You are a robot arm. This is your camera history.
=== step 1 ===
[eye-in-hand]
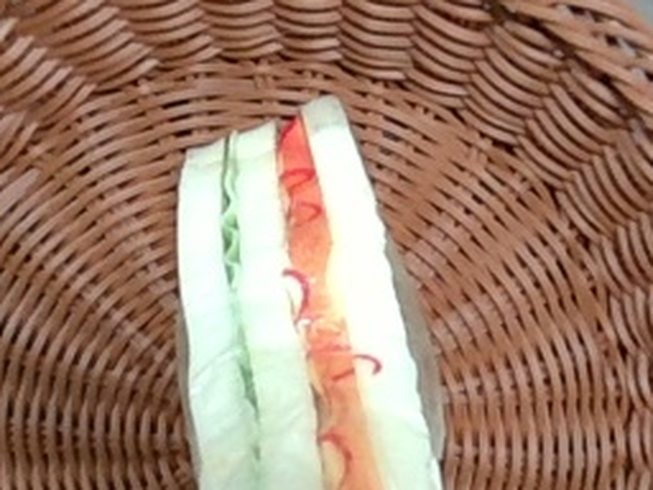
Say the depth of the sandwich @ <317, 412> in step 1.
approximately 0.211m
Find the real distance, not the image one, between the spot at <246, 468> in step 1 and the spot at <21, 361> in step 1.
approximately 0.110m
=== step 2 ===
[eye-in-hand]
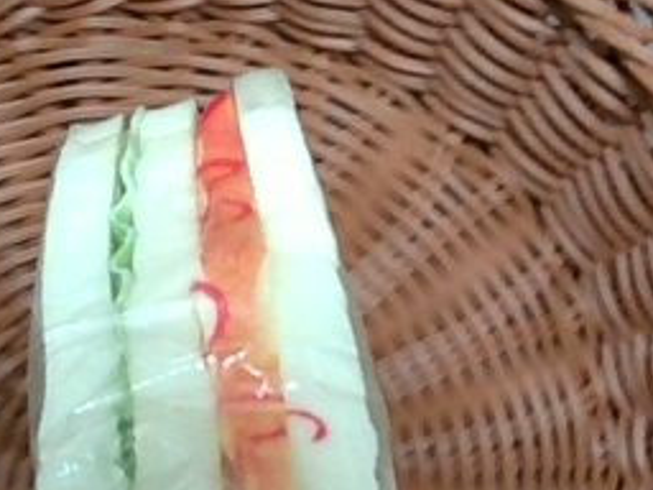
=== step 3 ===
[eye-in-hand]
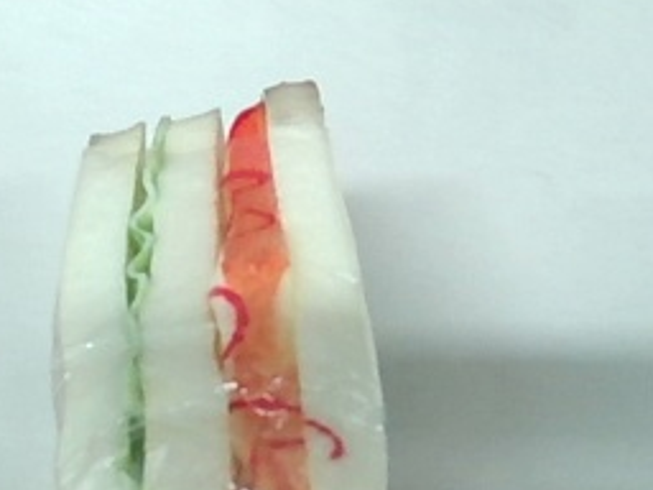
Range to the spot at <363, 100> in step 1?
approximately 0.296m
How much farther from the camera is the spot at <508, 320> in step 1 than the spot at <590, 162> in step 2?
0.077m
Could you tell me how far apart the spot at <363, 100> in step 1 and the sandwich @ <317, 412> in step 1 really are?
approximately 0.116m
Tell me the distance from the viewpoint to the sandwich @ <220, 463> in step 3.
approximately 0.133m
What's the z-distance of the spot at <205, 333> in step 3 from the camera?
approximately 0.147m
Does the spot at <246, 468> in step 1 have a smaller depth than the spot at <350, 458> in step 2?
no
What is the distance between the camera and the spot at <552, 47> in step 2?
approximately 0.207m
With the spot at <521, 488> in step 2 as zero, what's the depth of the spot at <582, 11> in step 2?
approximately -0.039m
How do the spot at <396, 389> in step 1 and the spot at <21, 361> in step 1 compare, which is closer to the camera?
the spot at <396, 389> in step 1
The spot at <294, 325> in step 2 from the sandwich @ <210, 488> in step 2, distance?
approximately 0.029m
